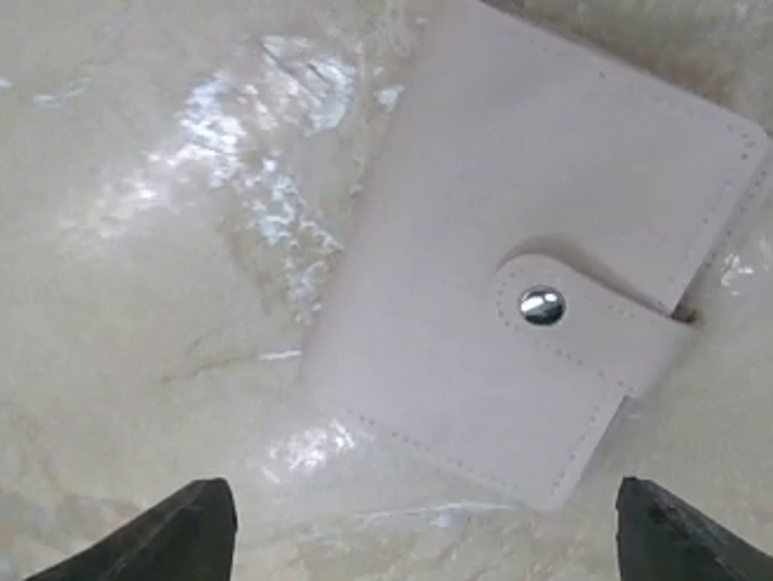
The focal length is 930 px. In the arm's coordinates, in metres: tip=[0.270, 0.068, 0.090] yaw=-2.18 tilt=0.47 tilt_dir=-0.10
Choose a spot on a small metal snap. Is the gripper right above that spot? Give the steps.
Small metal snap: at (543, 306)
Spot straight below the gripper: (497, 332)
Error right in the image ≈ 0.011 m
Error up in the image ≈ 0.007 m
Image right, in the arm's axes = (cos(yaw), sin(yaw)) = (cos(-2.18), sin(-2.18)) = (-0.572, -0.820)
Image up, in the arm's axes = (-sin(yaw), cos(yaw)) = (0.820, -0.572)
Move = error right * image right + error up * image up = 0.011 * (-0.572, -0.820) + 0.007 * (0.820, -0.572) = (-0.001, -0.013) m
New position = tip + move = (0.270, 0.068) + (-0.001, -0.013) = (0.269, 0.055) m
Length of the move = sqrt((-0.001)^2 + (-0.013)^2) = 0.013 m
Lined up (within 0.02 m)? 0.013 < 0.02, so yes
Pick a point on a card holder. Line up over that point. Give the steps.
Card holder: at (548, 198)
Spot straight below the gripper: (497, 332)
Error right in the image ≈ 0.010 m
Error up in the image ≈ 0.031 m
Image right, in the arm's axes = (cos(yaw), sin(yaw)) = (cos(-2.18), sin(-2.18)) = (-0.572, -0.820)
Image up, in the arm's axes = (-sin(yaw), cos(yaw)) = (0.820, -0.572)
Move = error right * image right + error up * image up = 0.010 * (-0.572, -0.820) + 0.031 * (0.820, -0.572) = (0.020, -0.026) m
New position = tip + move = (0.270, 0.068) + (0.020, -0.026) = (0.290, 0.042) m
Length of the move = sqrt(0.020^2 + (-0.026)^2) = 0.033 m
Already lined up (within 0.02 m)? 0.033 >= 0.02, so no
